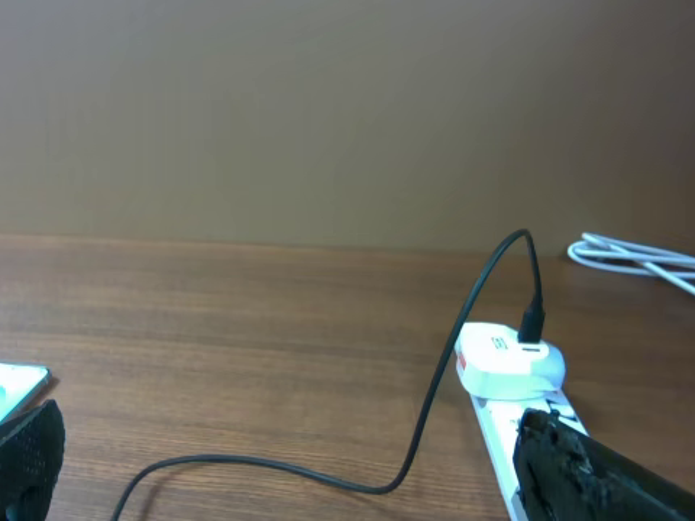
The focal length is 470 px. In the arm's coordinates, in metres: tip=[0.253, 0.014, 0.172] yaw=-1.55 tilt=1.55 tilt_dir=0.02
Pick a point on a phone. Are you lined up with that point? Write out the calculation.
Phone: pixel (0, 385)
Spot straight below the gripper: below the image
Gap right in the image ~ -0.230 m
Gap up in the image ~ 0.217 m
Image right, in the arm's axes = (cos(yaw), sin(yaw)) = (cos(-1.55), sin(-1.55)) = (0.021, -1.000)
Image up, in the arm's axes = (-sin(yaw), cos(yaw)) = (1.000, 0.021)
Move = gap right * image right + gap up * image up = -0.230 * (0.021, -1.000) + 0.217 * (1.000, 0.021) = (0.212, 0.235) m
Goal = tip + move = (0.253, 0.014) + (0.212, 0.235) = (0.465, 0.249) m
Distance to move = sqrt(0.212**2 + 0.235**2) = 0.316 m
Lined up (within 0.02 m)? 0.316 >= 0.02, so no
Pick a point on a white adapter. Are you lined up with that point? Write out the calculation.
White adapter: pixel (513, 371)
Spot straight below the gripper: below the image
Gap right in the image ~ 0.154 m
Gap up in the image ~ 0.192 m
Image right, in the arm's axes = (cos(yaw), sin(yaw)) = (cos(-1.55), sin(-1.55)) = (0.021, -1.000)
Image up, in the arm's axes = (-sin(yaw), cos(yaw)) = (1.000, 0.021)
Move = gap right * image right + gap up * image up = 0.154 * (0.021, -1.000) + 0.192 * (1.000, 0.021) = (0.195, -0.150) m
Goal = tip + move = (0.253, 0.014) + (0.195, -0.150) = (0.448, -0.136) m
Distance to move = sqrt(0.195**2 + (-0.150)**2) = 0.246 m
Lined up (within 0.02 m)? 0.246 >= 0.02, so no
